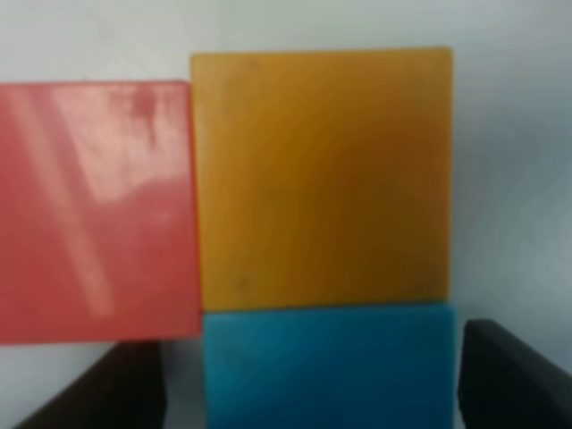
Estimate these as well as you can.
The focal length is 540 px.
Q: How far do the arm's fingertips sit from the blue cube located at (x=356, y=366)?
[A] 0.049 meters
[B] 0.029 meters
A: B
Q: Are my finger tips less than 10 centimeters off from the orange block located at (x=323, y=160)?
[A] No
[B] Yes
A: B
